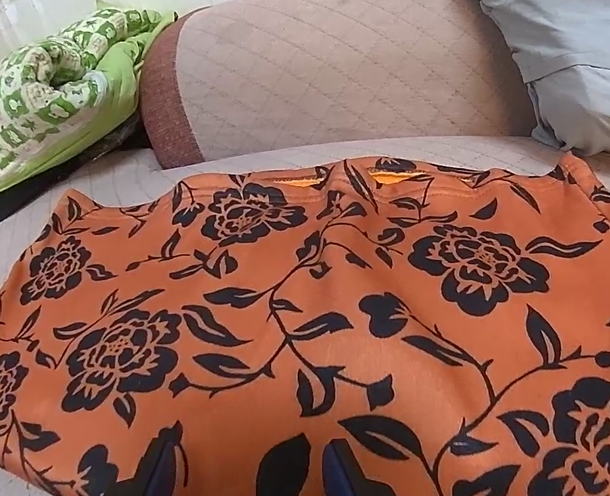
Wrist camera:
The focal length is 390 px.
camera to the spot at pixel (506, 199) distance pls 22.7 cm.
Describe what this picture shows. An orange fabric item with a black floral print is spread out on a light-coloured sofa, with a green and white bundle of fabric at the upper left, a grey pillow at the upper right, and two dark gripper tips at the bottom edge.
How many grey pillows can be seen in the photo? There is one grey pillow.
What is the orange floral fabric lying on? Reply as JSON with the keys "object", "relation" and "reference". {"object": "orange floral fabric", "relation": "on", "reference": "sofa"}
